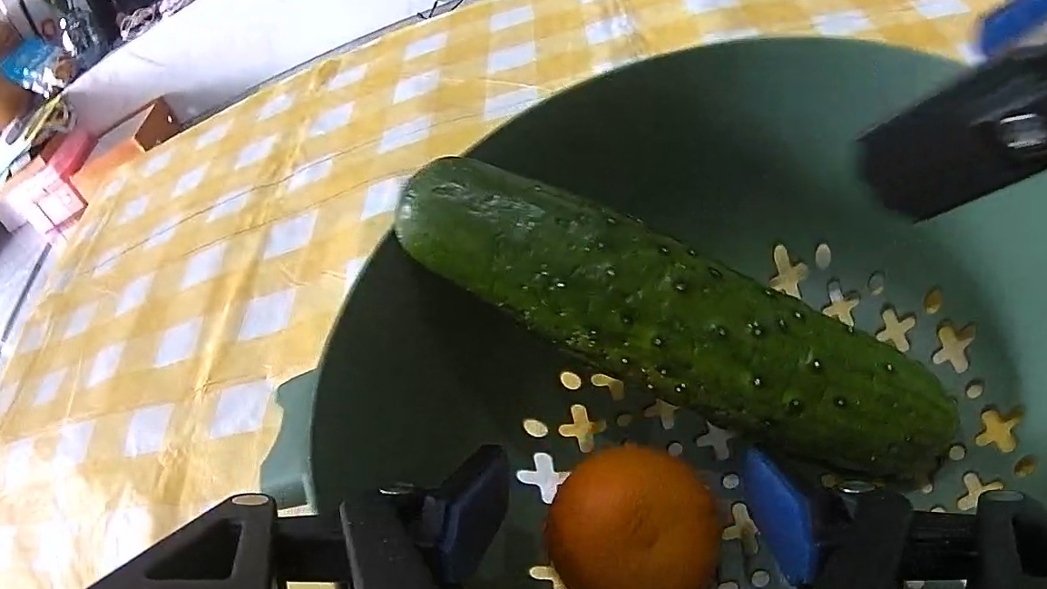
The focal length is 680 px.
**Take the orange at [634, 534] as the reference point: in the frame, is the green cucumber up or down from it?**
Up

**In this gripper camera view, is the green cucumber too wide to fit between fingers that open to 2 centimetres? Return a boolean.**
True

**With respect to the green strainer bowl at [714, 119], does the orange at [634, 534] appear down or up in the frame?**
Down

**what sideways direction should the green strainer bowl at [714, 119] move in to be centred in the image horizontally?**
Left

